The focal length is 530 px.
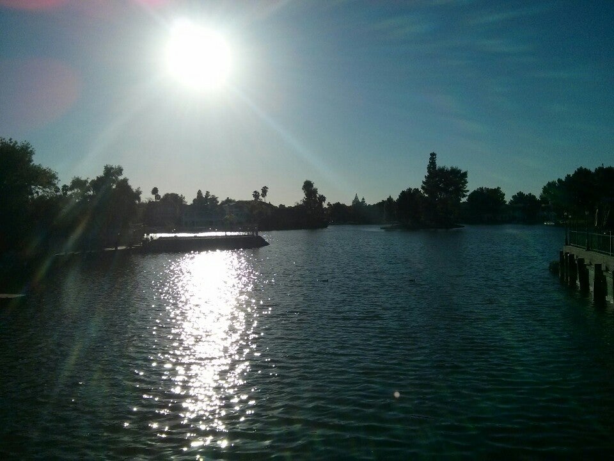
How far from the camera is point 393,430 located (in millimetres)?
11570

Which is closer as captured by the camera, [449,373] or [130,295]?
[449,373]

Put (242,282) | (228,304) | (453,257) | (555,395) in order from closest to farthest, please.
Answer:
(555,395) → (228,304) → (242,282) → (453,257)

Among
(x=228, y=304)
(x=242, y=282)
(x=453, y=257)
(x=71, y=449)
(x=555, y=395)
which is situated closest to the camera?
(x=71, y=449)

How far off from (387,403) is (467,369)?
3.96 m

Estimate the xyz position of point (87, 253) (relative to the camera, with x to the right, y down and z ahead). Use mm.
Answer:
(-32312, 3349, 78000)

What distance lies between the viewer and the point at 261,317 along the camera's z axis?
26.1 m

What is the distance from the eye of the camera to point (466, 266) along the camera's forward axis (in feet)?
165

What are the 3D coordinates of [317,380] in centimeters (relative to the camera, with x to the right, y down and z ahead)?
(30, 430, 1523)

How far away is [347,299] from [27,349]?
1674 centimetres

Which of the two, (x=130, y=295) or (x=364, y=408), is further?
(x=130, y=295)

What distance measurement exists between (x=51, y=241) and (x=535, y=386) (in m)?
72.6

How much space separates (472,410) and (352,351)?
621 cm

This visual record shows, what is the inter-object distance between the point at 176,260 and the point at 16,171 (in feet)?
71.9

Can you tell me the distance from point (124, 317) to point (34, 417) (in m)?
14.2

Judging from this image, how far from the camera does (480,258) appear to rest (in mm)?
60531

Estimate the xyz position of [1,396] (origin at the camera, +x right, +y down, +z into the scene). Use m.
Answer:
(-8.38, 4.54, 14.52)

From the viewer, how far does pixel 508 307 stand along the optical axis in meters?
26.7

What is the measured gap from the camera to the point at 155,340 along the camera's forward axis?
69.7ft

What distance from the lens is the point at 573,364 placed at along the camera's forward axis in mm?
16234

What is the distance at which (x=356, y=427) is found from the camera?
11.8 m

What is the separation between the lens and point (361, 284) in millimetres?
37438

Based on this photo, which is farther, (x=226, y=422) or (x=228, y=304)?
(x=228, y=304)
